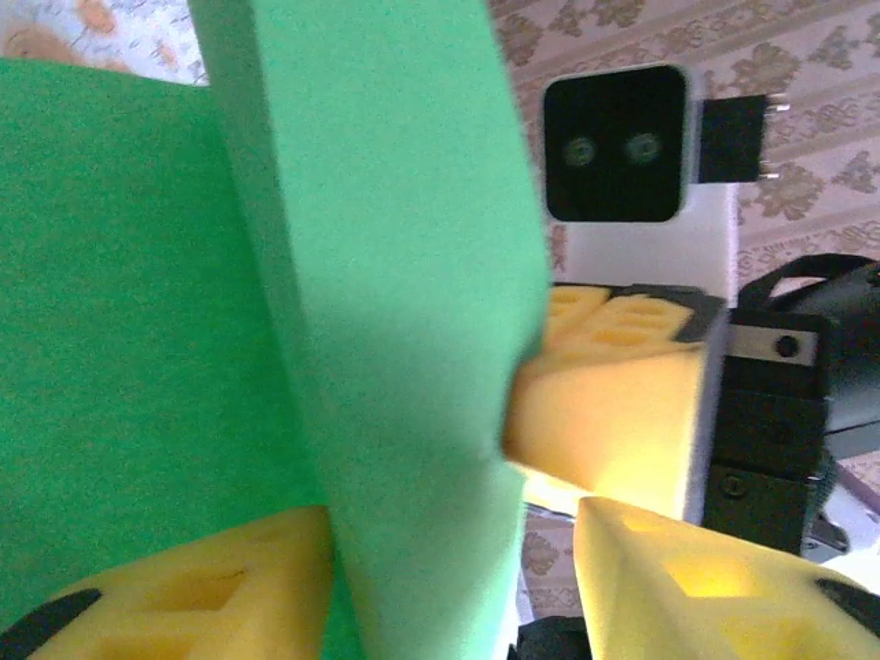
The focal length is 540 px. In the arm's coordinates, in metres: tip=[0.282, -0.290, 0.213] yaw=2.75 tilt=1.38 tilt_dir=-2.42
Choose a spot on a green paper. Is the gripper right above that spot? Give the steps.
Green paper: at (387, 189)
Where the gripper would land: (455, 526)
Error right in the picture ≈ -0.049 m
Error up in the picture ≈ 0.029 m
Picture right, in the arm's axes = (cos(yaw), sin(yaw)) = (cos(2.75), sin(2.75)) = (-0.924, 0.382)
Picture up, in the arm's axes = (-sin(yaw), cos(yaw)) = (-0.382, -0.924)
Move = error right × picture right + error up × picture up = -0.049 × (-0.924, 0.382) + 0.029 × (-0.382, -0.924) = (0.034, -0.046) m
Target = tip + move = (0.282, -0.290) + (0.034, -0.046) = (0.316, -0.336) m
Distance to move = √(0.034² + (-0.046)²) = 0.057 m
Lined up (within 0.02 m)? 0.057 ≥ 0.02, so no
